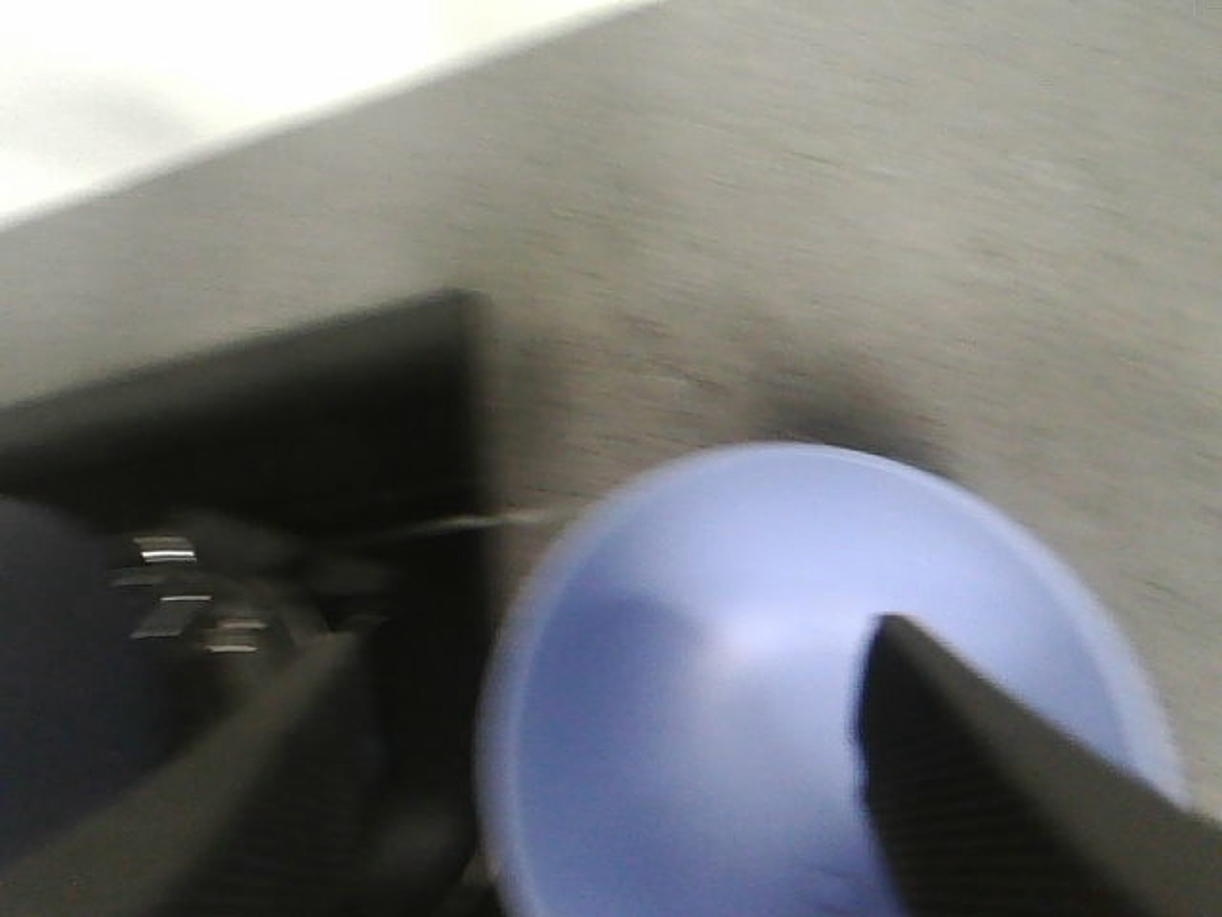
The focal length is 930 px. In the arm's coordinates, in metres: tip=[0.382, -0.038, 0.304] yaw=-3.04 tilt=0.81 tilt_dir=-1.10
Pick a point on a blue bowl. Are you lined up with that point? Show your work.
Blue bowl: pixel (673, 759)
Going straight down, the gripper lands at: (837, 756)
Gap right in the picture: about -0.046 m
Gap up in the picture: about 0.001 m
Picture right, in the arm's axes = (cos(yaw), sin(yaw)) = (cos(-3.04), sin(-3.04)) = (-0.995, -0.101)
Picture up, in the arm's axes = (-sin(yaw), cos(yaw)) = (0.101, -0.995)
Move = gap right * picture right + gap up * picture up = -0.046 * (-0.995, -0.101) + 0.001 * (0.101, -0.995) = (0.046, 0.004) m
Goal = tip + move = (0.382, -0.038) + (0.046, 0.004) = (0.428, -0.034) m
Length of the move = sqrt(0.046^2 + 0.004^2) = 0.046 m
Lined up (within 0.02 m)? 0.046 >= 0.02, so no
